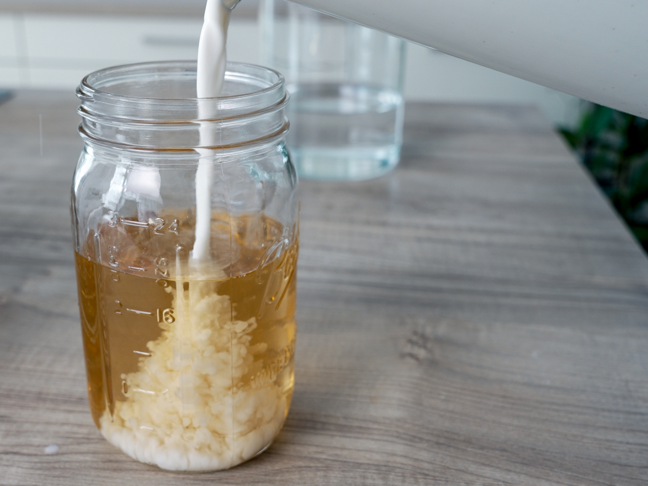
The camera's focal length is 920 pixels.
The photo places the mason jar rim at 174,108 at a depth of 368 millimeters.
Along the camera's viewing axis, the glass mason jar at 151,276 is 386 millimeters out.
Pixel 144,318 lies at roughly 392 millimeters from the camera.
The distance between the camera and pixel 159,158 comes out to 383 millimeters.
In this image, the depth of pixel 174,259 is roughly 388 millimeters.
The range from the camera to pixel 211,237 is 390 millimeters.
